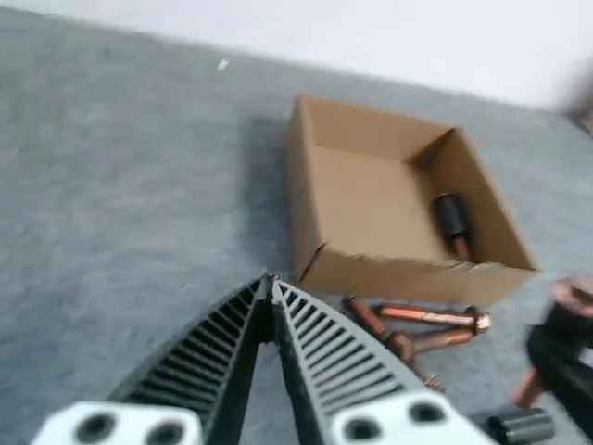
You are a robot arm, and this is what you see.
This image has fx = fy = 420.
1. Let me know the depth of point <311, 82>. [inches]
roughly 18.0 inches
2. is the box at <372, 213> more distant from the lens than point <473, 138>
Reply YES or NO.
NO
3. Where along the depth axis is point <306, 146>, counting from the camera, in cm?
roughly 29.6 centimetres
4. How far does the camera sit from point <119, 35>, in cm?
roughly 41.9 centimetres
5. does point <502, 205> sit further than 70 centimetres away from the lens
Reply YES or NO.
NO
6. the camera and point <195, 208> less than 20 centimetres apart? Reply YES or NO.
NO
